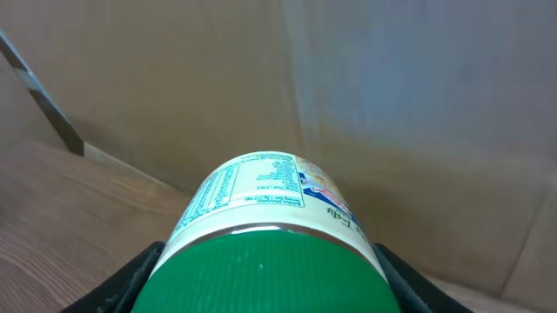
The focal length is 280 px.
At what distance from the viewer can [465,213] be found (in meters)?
0.183

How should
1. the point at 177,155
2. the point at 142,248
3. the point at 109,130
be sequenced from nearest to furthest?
the point at 142,248 < the point at 177,155 < the point at 109,130

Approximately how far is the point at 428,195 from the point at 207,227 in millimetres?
168

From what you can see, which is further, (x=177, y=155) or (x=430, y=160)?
(x=177, y=155)

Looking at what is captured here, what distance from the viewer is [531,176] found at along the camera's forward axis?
5.86 inches

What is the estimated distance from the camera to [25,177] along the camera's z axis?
0.503 m

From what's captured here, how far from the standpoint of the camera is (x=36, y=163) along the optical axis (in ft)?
1.796

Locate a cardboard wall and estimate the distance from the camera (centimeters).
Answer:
(392, 104), 16.6 centimeters

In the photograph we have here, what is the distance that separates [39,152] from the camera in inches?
23.06

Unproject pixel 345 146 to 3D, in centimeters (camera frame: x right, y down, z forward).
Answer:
(5.0, -0.6, 20.3)

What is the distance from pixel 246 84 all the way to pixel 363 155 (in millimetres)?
103

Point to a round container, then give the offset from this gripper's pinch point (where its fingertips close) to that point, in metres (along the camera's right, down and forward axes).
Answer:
[261,200], offset (-0.004, -0.023, -0.018)

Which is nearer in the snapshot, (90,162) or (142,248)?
(142,248)

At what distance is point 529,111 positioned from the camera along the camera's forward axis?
13.3 cm

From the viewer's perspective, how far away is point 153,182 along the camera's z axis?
0.410 m

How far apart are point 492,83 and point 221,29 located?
16.8cm

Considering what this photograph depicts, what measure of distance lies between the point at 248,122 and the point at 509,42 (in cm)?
17.9

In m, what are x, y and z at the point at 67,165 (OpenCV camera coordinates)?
(-0.381, 0.019, 0.511)

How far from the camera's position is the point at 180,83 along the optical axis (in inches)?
10.62
